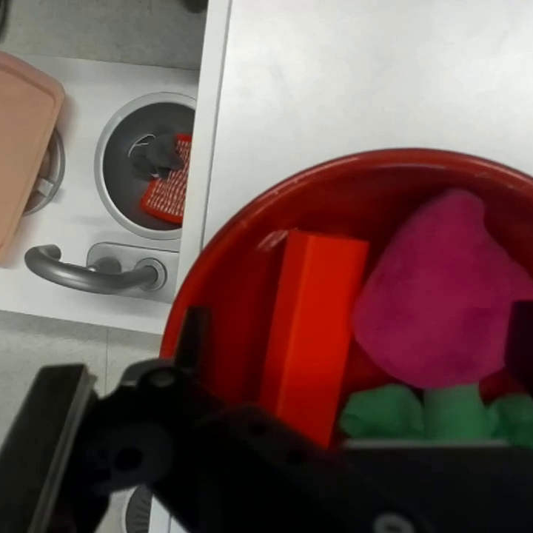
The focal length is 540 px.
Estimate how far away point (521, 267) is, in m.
0.191
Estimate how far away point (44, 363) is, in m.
1.123
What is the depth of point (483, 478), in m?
0.088
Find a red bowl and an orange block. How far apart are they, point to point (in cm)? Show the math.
Red bowl: at (352, 197), depth ≈ 19.2 cm
Orange block: at (323, 260), depth ≈ 19.5 cm
Offset in the image plane ≈ 2.4 cm
Depth offset = 19.5 − 19.2 = 0.3 cm
Distance = √(offset in the image plane² + depth offset²) = √(2.4² + 0.3²) = 2.4 cm
